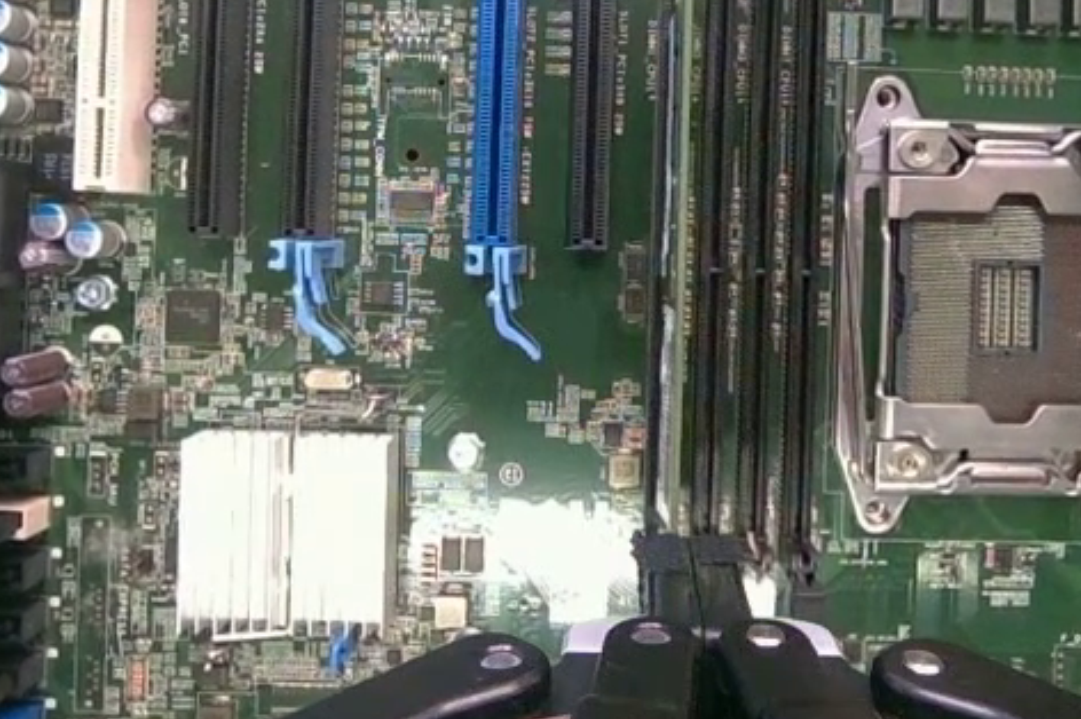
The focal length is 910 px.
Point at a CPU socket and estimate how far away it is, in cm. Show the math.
Pixel: (1008, 353)
Opposite edges: (1013, 492), (1016, 123)
Apparent size = √((1016 - 1013)² + (492 - 123)²) = 369 px
Physical size ≈ 8.3 cm
Depth = focal length × physical size / apparent size = 910 × 8.3 / 369 = 20.5 cm
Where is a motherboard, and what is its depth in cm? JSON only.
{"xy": [779, 113], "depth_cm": 20.4}
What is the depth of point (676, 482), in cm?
19.8
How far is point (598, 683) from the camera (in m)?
0.096
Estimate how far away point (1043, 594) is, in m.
0.206
